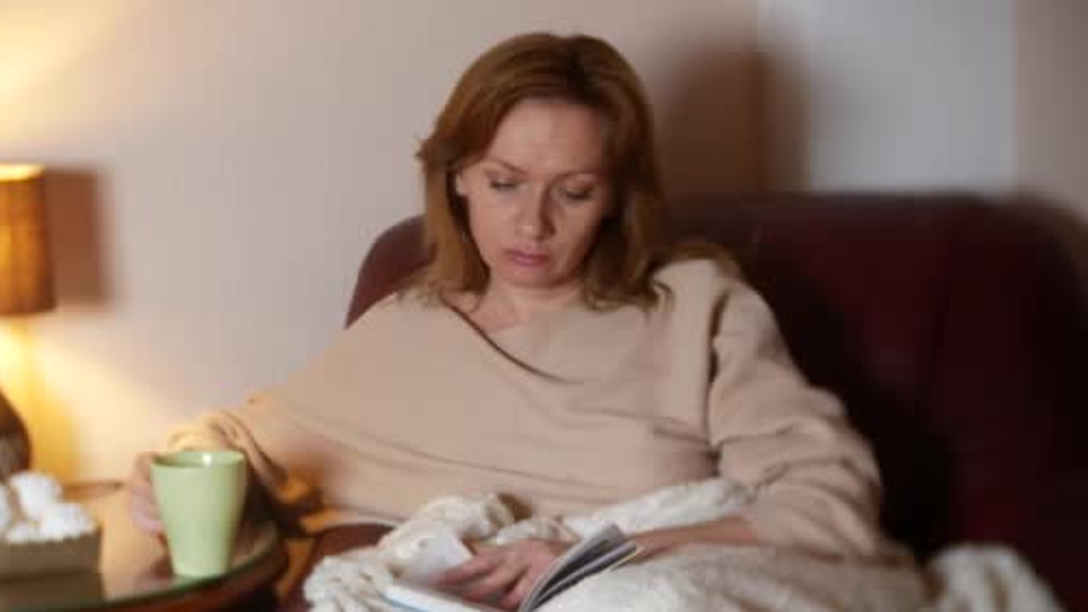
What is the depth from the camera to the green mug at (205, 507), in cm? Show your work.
Edge pixels: (199, 449), (199, 579)
Real span parallel to the image plane ≈ 11.0 cm
Span in the image = 579 - 449 = 130 px
Focal length ≈ 2980 px
Depth = focal length × real span / span in the image = 2980 × 11.0 / 130 = 252.2 cm
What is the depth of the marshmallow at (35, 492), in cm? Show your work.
Edge pixels: (14, 474), (38, 517)
Real span parallel to the image plane ≈ 4.3 cm
Span in the image = √((38 - 14)² + (517 - 474)²) = 49 px
Depth = focal length × real span / span in the image = 2980 × 4.3 / 49 = 261.5 cm
